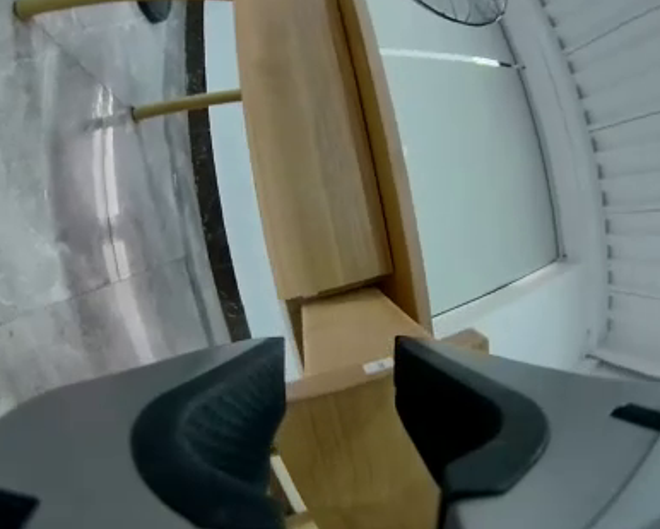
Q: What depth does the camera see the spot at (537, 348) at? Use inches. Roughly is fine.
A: 68 inches
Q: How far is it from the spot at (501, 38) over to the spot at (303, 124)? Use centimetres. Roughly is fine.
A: 286 centimetres
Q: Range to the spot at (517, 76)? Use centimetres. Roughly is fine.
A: 163 centimetres
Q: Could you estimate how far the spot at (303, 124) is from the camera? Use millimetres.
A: 222 millimetres
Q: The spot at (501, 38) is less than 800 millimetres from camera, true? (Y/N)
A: N
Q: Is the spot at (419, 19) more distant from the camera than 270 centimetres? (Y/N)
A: N
